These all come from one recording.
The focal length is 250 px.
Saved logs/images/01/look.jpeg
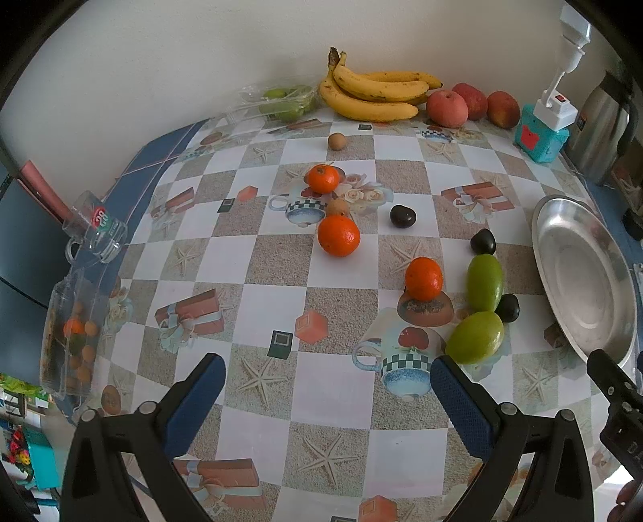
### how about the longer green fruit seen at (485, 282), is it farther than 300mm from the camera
No

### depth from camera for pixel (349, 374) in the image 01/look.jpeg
195mm

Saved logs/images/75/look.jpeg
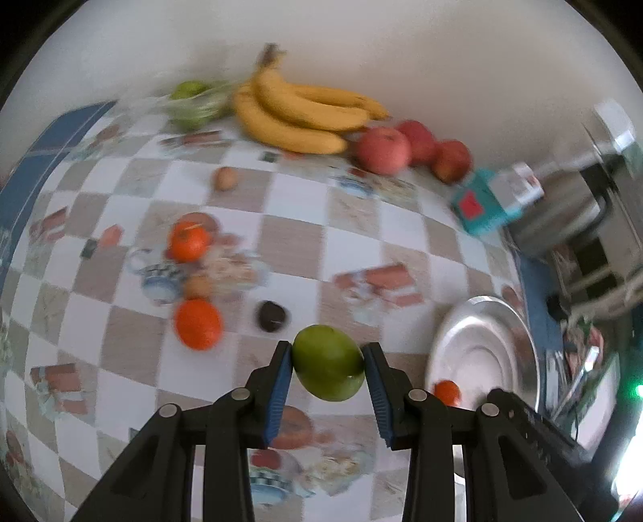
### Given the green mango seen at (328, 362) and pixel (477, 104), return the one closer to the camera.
The green mango seen at (328, 362)

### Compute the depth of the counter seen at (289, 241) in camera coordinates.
242mm

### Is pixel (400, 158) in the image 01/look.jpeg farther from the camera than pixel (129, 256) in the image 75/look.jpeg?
Yes

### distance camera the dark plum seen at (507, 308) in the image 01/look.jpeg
178mm

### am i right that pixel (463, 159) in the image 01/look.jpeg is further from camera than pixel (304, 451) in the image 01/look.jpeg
Yes

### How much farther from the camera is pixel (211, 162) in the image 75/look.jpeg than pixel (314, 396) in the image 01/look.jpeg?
60mm

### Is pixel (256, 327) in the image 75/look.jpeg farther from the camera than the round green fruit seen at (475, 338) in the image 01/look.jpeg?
Yes

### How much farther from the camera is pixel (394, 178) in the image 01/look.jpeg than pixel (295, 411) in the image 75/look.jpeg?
92mm

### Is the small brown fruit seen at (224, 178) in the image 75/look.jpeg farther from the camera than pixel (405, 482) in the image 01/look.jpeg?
Yes

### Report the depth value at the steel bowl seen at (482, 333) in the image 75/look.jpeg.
273mm

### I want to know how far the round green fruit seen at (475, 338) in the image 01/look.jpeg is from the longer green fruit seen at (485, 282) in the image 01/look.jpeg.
52mm

